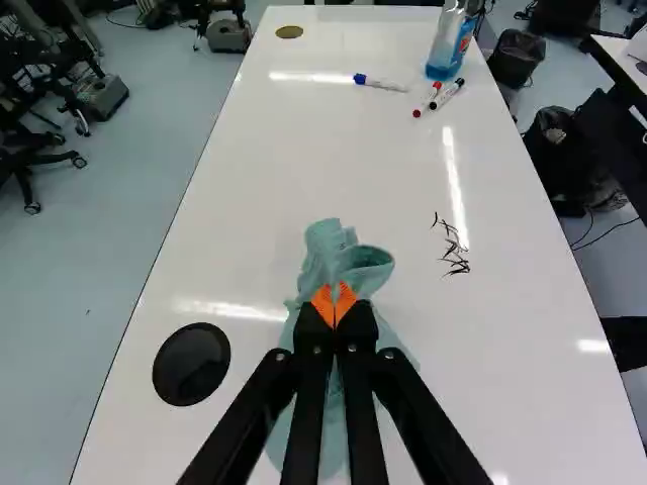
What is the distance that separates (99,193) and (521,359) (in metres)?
2.00

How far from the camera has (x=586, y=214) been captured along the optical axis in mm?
1315

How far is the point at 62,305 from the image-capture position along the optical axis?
108.4 centimetres

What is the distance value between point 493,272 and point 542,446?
0.643 feet

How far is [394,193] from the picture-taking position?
395 millimetres

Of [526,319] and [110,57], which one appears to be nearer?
[526,319]

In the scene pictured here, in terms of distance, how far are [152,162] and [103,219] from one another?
0.45 m

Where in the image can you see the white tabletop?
(354, 152)

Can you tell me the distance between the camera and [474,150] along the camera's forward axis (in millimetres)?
441

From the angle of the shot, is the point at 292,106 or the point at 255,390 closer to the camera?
the point at 255,390

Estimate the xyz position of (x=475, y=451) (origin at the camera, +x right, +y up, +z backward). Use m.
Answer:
(0.145, -0.203, -0.242)

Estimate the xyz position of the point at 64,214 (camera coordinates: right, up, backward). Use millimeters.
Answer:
(-1528, 218, -1323)

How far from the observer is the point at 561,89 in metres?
1.88

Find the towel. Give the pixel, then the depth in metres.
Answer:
[339,254], 0.199 metres

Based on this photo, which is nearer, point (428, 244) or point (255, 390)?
point (255, 390)

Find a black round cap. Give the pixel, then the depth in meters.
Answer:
[190, 365], 0.280 meters

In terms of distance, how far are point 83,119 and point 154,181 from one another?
803 millimetres

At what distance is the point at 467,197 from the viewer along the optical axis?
39.2cm

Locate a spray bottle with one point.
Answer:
(452, 41)

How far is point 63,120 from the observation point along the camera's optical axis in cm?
172.1

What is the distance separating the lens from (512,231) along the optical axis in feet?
1.19
